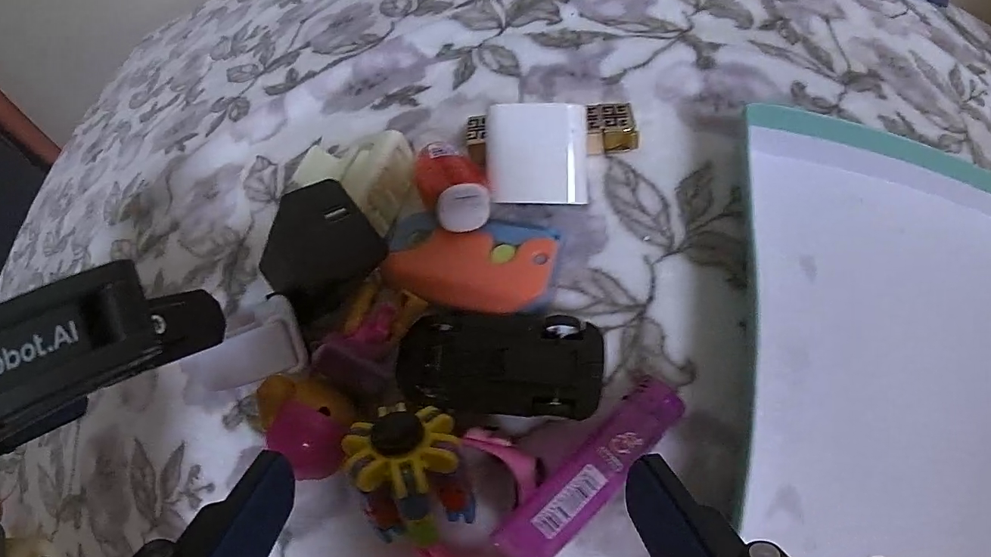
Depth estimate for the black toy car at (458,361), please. Depth: 16.4 cm.
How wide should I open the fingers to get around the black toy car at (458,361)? It's about 3.5 cm across.
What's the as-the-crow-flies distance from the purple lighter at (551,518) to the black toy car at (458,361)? About 6.3 cm, straight-line.
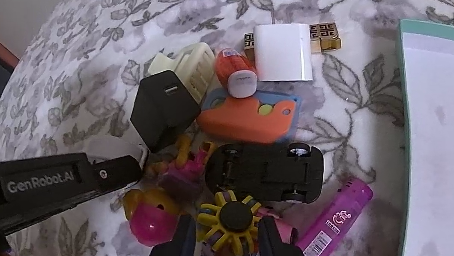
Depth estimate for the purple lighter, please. Depth: 13.5 cm.
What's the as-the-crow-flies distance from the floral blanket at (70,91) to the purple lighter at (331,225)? About 35.5 cm, straight-line.
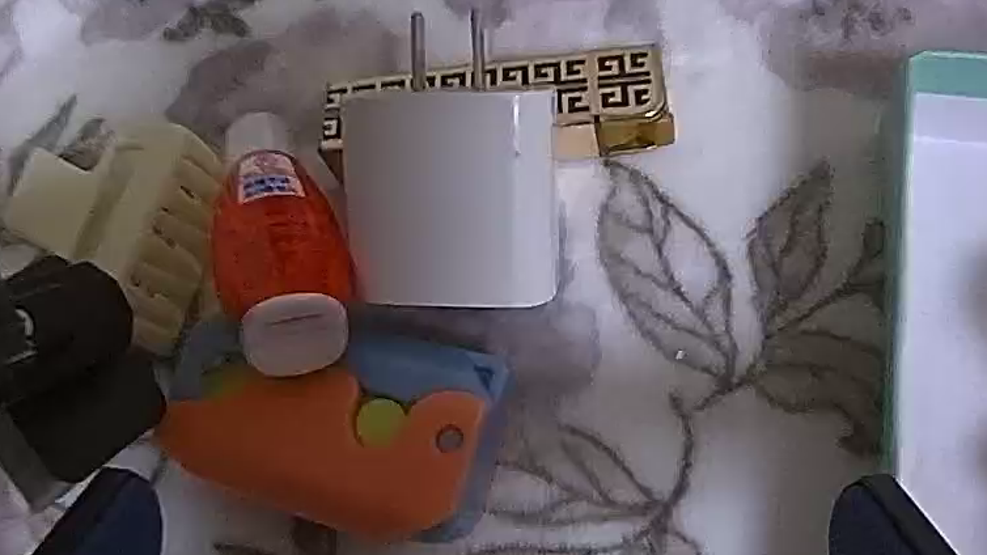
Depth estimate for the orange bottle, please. Depth: 15.2 cm.
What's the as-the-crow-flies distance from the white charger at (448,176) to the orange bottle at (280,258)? About 3.6 cm, straight-line.
